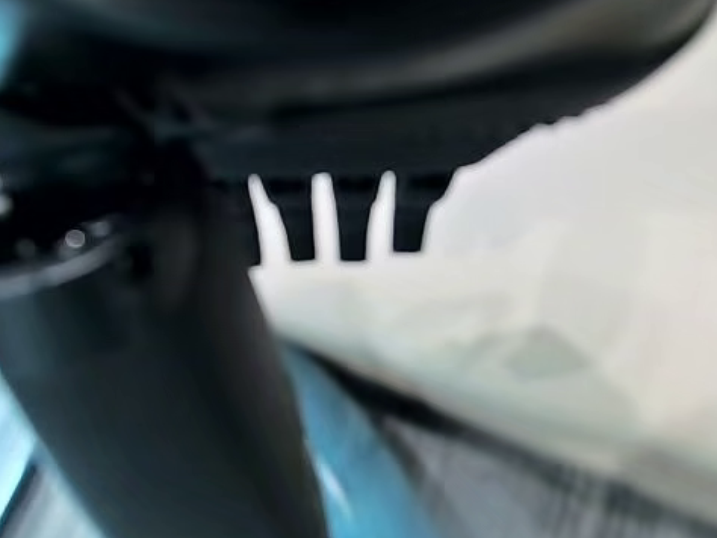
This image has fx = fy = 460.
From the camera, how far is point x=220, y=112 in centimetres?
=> ~5.6 cm.
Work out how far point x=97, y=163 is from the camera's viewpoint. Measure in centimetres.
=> ~6.1 cm.
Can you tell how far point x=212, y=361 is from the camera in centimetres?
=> ~7.4 cm.
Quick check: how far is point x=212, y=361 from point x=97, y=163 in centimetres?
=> ~3.4 cm.
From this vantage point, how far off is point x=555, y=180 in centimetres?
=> ~20.8 cm.
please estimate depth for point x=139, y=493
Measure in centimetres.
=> ~7.7 cm.
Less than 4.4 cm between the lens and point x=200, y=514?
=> No.
